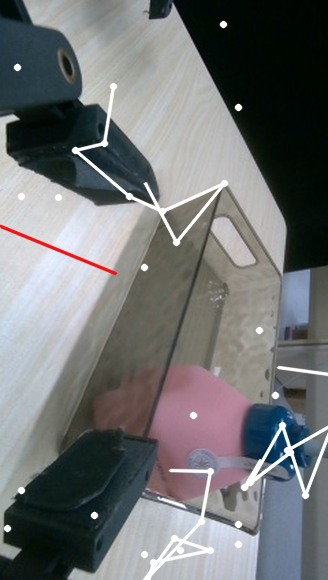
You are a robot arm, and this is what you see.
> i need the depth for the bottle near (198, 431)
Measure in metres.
Depth: 0.164 metres.
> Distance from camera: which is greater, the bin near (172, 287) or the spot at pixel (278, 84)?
The spot at pixel (278, 84), by depth.
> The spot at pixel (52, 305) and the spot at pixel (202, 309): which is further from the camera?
The spot at pixel (202, 309) is further.
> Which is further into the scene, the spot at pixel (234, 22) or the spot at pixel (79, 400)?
I'd go with the spot at pixel (234, 22).
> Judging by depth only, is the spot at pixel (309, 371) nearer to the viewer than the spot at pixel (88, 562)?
No.
